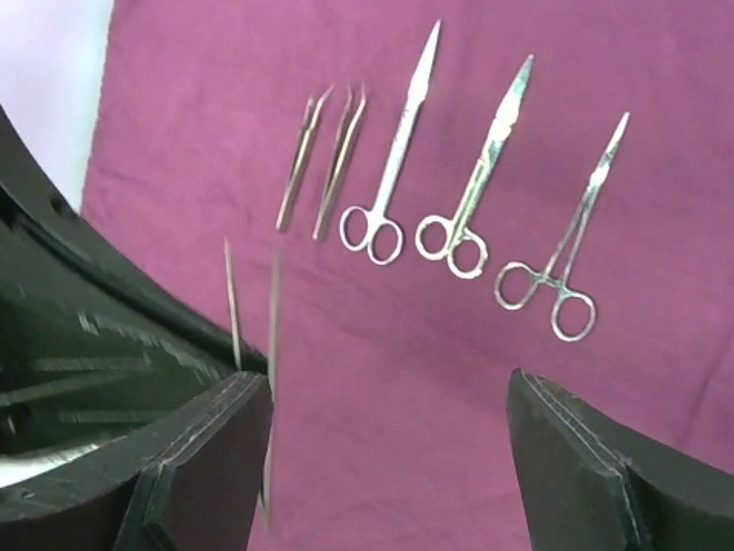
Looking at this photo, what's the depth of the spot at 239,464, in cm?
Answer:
About 12.2cm
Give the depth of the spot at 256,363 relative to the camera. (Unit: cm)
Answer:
About 18.8cm
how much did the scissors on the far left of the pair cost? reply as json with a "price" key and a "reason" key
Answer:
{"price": null, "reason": "can't tell the price from a photo"}
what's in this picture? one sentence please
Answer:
a few surgical-style tools, including scissors, tweezers and a clamp, are laid out on a purplish-pink surface, with dark gripper parts in the foreground.
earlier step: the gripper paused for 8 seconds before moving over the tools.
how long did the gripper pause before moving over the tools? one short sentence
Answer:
it paused for 8 seconds.
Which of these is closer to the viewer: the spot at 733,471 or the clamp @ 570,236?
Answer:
The spot at 733,471
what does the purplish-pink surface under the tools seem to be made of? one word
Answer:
fabric
